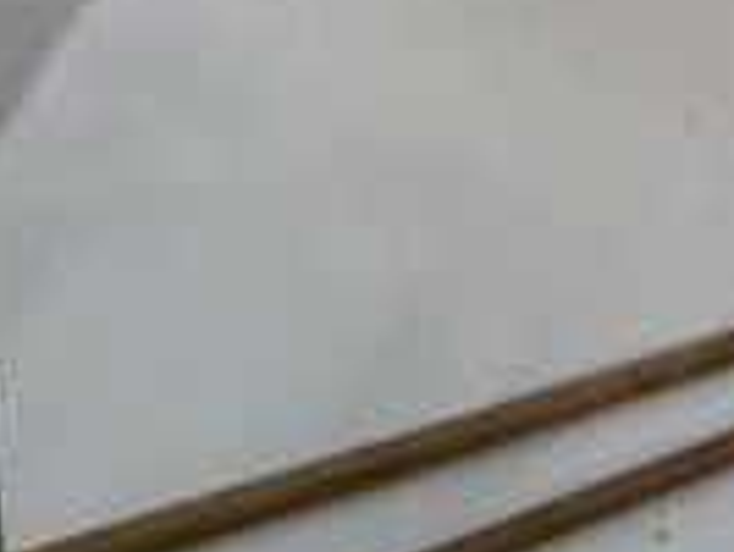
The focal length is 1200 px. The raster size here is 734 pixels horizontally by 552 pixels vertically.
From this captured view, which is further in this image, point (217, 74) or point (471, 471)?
point (217, 74)

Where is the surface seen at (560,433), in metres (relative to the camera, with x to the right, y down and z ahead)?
(0.030, 0.025, 0.188)

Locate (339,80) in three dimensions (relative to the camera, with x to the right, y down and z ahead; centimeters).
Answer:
(-0.5, -3.4, 21.3)

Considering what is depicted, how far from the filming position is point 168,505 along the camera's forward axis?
18.4 cm

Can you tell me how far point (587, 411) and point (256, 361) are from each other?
0.053 metres

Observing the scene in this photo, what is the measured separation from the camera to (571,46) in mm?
214

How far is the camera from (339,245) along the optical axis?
20.1 cm

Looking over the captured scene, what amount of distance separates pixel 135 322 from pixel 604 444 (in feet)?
0.257

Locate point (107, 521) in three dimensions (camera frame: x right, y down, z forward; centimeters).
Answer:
(-4.1, 3.9, 18.5)

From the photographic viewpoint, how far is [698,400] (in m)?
0.189

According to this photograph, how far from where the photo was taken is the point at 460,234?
0.659 ft

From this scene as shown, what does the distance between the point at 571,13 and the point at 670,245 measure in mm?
47

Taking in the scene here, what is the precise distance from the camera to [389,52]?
0.215 meters

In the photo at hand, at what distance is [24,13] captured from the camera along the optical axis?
222mm

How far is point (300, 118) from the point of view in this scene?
21.1cm

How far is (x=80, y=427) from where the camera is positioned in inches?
7.53

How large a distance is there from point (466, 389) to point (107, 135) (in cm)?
7.8

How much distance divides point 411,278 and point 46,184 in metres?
0.066

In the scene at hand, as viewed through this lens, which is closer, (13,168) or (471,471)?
(471,471)
